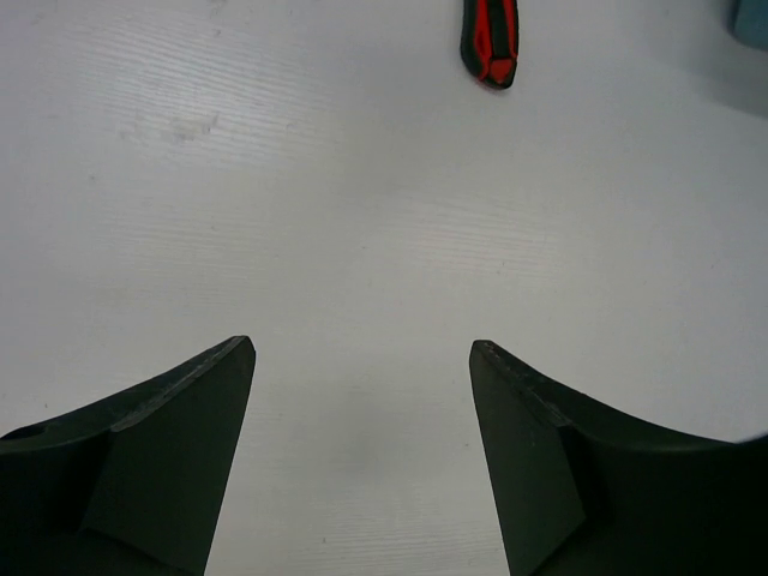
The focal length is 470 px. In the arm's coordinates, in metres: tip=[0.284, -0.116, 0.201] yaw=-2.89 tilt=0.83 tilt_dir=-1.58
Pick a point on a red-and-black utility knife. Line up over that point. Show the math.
Red-and-black utility knife: at (489, 35)
Going straight down, the gripper lands at: (302, 296)
Offset right in the picture ≈ 0.124 m
Offset up in the picture ≈ 0.178 m
Picture right, in the arm's axes = (cos(yaw), sin(yaw)) = (cos(-2.89), sin(-2.89)) = (-0.969, -0.249)
Picture up, in the arm's axes = (-sin(yaw), cos(yaw)) = (0.249, -0.969)
Move = offset right × picture right + offset up × picture up = 0.124 × (-0.969, -0.249) + 0.178 × (0.249, -0.969) = (-0.076, -0.203) m
Target = tip + move = (0.284, -0.116) + (-0.076, -0.203) = (0.208, -0.319) m
Distance to move = √((-0.076)² + (-0.203)²) = 0.217 m
Lined up to begin with (within 0.02 m)? 0.217 ≥ 0.02, so no
